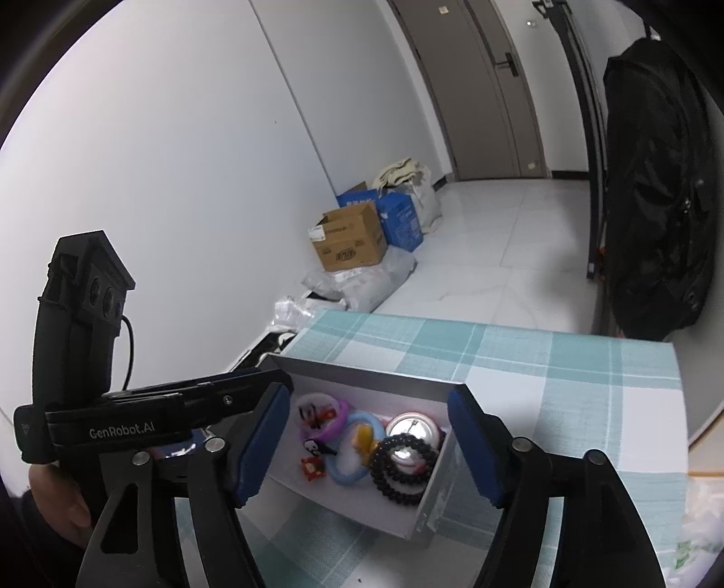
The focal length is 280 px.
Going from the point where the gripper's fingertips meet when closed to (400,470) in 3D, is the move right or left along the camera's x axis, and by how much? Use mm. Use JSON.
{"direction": "right", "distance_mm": 21}

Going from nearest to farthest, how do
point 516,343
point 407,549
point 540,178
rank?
point 407,549 < point 516,343 < point 540,178

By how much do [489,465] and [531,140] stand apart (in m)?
2.406

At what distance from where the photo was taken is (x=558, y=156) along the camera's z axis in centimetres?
154.3

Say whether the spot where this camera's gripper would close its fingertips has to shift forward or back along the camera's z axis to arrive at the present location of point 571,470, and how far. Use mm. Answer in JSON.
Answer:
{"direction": "back", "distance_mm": 69}

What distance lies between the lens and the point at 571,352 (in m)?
0.200

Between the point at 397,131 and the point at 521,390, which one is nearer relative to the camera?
the point at 521,390

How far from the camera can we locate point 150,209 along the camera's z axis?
0.648 metres

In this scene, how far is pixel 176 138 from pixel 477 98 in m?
2.099

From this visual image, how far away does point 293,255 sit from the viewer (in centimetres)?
114.9

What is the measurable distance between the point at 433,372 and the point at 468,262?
1.011 metres

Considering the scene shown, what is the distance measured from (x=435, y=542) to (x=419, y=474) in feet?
0.168

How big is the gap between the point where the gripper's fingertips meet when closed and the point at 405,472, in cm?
9.0

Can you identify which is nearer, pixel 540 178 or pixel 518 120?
pixel 518 120

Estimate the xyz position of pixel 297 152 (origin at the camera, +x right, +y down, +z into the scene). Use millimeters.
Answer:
(-321, -717, 1059)

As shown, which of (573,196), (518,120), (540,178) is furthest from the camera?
(540,178)

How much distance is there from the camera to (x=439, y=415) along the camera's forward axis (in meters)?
0.185

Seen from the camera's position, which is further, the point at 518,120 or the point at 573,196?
the point at 518,120

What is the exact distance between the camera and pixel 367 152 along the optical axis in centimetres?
141.8

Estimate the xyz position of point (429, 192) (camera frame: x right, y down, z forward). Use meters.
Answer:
(0.330, -0.679, 1.422)

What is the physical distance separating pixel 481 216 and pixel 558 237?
1.736 feet

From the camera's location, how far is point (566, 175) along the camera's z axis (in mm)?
1596

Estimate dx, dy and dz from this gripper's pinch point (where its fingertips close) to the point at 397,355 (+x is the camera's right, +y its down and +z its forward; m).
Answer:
(0.027, 0.005, 0.152)

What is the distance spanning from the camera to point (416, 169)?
4.154 feet

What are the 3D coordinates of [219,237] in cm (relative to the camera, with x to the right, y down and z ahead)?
(-54.3, -27.6, 87.5)

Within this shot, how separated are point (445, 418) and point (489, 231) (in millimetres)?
1364

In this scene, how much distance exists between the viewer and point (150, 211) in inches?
25.55
